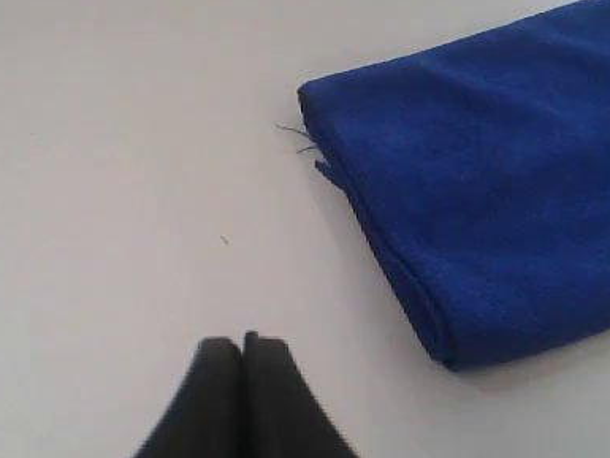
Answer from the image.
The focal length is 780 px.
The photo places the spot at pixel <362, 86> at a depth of 43 centimetres.
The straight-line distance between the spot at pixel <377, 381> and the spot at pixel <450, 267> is 6 centimetres.
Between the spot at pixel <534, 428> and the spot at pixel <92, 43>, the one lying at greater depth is the spot at pixel <92, 43>.
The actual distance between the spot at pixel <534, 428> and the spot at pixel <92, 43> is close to 33 centimetres.
